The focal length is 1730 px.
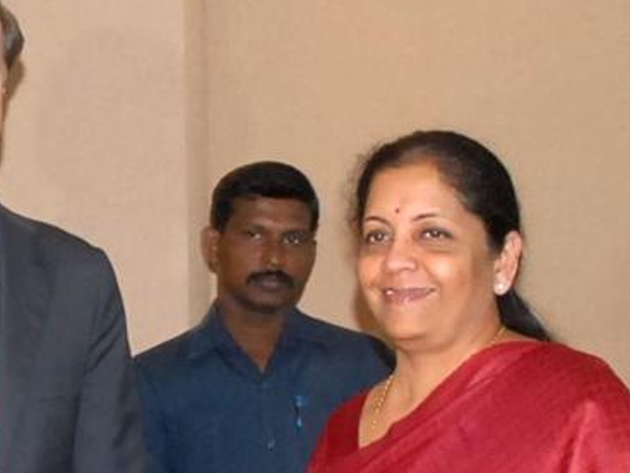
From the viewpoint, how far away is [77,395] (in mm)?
2504

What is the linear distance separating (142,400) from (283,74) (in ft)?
3.99

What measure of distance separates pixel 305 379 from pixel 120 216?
0.60m

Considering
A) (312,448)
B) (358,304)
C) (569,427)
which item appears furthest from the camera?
(358,304)

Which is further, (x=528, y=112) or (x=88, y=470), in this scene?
(x=528, y=112)

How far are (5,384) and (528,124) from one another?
256 cm

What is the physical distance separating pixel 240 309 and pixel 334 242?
2.56ft

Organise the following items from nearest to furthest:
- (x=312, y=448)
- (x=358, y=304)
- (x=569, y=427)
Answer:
(x=569, y=427) < (x=312, y=448) < (x=358, y=304)

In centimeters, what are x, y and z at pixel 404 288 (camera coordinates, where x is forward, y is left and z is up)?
(257, -13, -8)

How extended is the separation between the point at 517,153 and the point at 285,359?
44.2 inches

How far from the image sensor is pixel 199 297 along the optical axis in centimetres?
424

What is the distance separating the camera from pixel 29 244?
2.54 meters

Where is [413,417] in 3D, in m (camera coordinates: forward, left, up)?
(2.55, -0.14, -0.27)

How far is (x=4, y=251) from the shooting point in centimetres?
249

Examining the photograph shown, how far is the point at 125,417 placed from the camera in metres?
2.56

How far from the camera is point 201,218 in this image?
4.29 metres

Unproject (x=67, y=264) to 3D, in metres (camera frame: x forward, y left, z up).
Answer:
(2.56, 0.37, -0.04)

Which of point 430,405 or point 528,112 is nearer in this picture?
point 430,405

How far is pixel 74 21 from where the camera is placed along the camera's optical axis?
13.3 feet

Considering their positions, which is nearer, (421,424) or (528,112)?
(421,424)

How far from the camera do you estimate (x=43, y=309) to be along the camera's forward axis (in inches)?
97.6

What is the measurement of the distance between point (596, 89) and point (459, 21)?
1.35 ft

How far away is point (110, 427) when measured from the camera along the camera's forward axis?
2.52 metres
